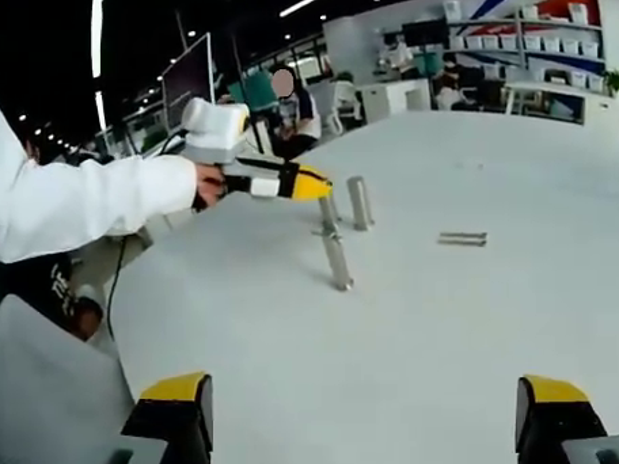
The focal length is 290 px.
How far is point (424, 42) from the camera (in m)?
2.890
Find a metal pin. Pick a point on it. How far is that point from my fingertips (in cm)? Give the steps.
Where the fingertips would meet: pixel (358, 385), depth ≈ 12.5 cm
Metal pin: pixel (364, 220), depth ≈ 34.9 cm
Forward = object depth − fingertip depth = 34.9 − 12.5 = 22.4 cm
Right of the fingertips ≈ 1.4 cm
Down from the fingertips ≈ -10.2 cm
Distance = √(forward² + right² + down²) = √(22.4² + 1.4² + (-10.2)²) = 24.7 cm
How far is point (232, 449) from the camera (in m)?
0.155
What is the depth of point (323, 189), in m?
0.337
